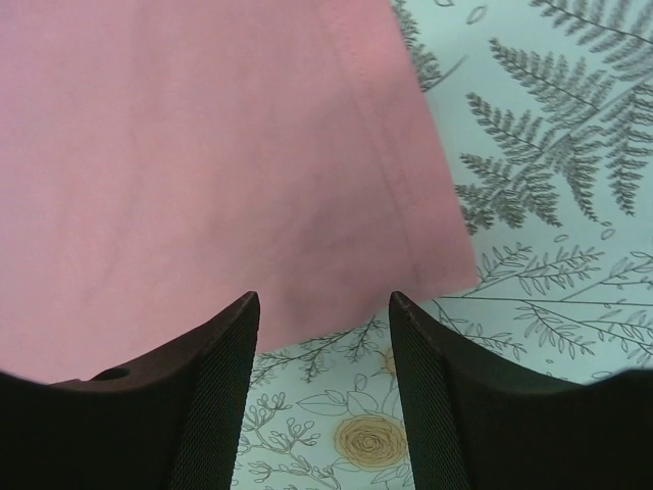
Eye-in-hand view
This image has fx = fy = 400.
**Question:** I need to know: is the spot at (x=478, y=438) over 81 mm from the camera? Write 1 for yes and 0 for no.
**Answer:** 0

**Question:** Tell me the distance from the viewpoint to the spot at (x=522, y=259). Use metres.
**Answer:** 0.160 m

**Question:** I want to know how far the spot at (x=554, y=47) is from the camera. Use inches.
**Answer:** 5.1 in

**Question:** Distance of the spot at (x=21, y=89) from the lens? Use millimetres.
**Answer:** 156 mm

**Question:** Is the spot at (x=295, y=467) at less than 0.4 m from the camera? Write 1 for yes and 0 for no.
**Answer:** 1

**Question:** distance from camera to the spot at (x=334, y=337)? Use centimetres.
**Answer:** 18.5 cm

